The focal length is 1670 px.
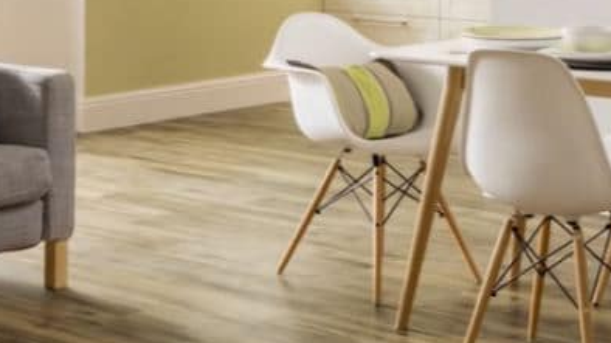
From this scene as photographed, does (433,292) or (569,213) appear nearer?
(569,213)

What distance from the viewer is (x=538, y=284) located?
431 centimetres

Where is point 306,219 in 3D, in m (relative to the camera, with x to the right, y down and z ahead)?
(0.00, 0.14, 5.03)

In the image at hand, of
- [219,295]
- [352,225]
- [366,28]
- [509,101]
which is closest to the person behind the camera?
[509,101]

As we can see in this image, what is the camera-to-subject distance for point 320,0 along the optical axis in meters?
9.21

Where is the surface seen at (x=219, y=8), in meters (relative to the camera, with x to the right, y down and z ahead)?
(-0.44, -0.83, 8.52)

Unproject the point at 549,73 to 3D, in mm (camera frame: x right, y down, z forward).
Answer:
(550, -220, 3754)

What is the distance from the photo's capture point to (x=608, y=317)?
4.62 metres

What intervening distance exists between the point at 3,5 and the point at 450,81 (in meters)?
3.60

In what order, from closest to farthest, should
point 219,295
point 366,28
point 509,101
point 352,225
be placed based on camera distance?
point 509,101 < point 219,295 < point 352,225 < point 366,28

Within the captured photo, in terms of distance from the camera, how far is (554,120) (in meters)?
3.80

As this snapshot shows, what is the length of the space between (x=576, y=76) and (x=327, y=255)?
60.0 inches

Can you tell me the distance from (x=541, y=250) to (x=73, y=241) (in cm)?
182

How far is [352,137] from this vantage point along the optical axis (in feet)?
15.7

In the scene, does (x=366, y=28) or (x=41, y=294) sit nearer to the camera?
(x=41, y=294)

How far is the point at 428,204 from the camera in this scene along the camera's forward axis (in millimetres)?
4477

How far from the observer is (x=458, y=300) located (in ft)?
15.8

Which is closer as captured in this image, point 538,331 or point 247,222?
point 538,331

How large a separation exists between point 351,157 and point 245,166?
0.51 meters

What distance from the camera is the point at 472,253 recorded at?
5.46 meters

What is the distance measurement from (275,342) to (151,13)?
4010 millimetres

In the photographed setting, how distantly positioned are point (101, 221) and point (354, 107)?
4.58 ft

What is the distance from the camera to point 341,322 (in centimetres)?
457
